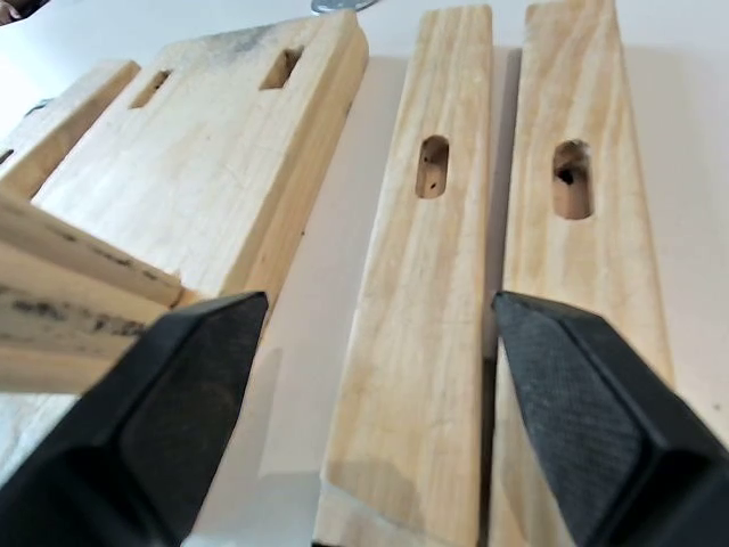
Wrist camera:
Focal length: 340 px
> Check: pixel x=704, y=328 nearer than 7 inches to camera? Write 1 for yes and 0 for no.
1
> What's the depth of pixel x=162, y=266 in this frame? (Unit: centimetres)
Approx. 12.3 centimetres
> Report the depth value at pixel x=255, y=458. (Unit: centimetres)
Approx. 10.5 centimetres
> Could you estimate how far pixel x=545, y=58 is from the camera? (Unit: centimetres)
Approx. 13.2 centimetres
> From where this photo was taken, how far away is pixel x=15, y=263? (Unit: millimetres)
Approx. 67 millimetres
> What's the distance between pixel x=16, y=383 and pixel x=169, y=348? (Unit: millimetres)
Approx. 41 millimetres
